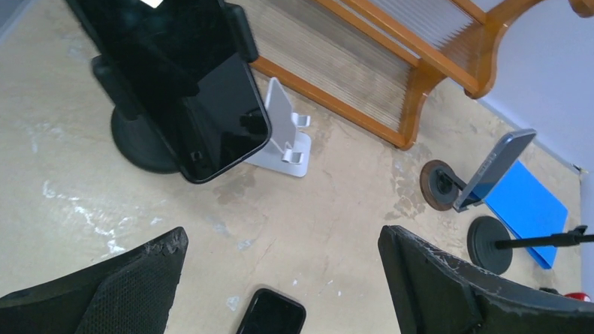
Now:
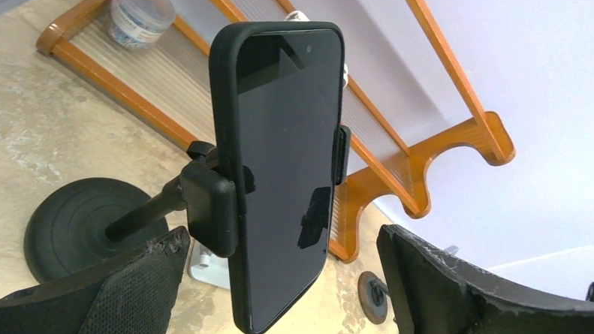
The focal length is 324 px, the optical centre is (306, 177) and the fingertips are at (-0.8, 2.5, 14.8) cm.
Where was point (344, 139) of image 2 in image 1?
[237, 22]
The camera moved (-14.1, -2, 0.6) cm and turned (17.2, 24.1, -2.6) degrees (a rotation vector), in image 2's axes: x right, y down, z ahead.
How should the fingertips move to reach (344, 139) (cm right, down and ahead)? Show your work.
In image 1: (237, 22)
Lens distortion: small
Corrected for the turn = (237, 22) rotated by (-17.2, -24.1, 2.6) degrees = (92, 107)
Parallax in x = 92 − 344 = -252 px
Pixels from centre = 92 − 306 = -214 px
Depth = (focal length × move right − pixels from centre × move ahead) ÷ parallax = (324 × (-14.1) − (-214) × 0.6) ÷ (-252) = (-4568.4 − (-128.4)) ÷ (-252) = -4440 ÷ (-252) = 17.6 cm
Right of the camera = (x − centre x) × depth ÷ focal length = (344 − 306) × 17.6 ÷ 324 = 2.1 cm
Down from the camera = (y − centre y) × depth ÷ focal length = (139 − 177) × 17.6 ÷ 324 = -2.1 cm
Offset = (right, down, depth) − fingertips = (2.1, -2.1, 17.6) − (-0.8, 2.5, 14.8) = (2.9, -4.6, 2.8) cm
Would the fingertips close on that exact spot? no
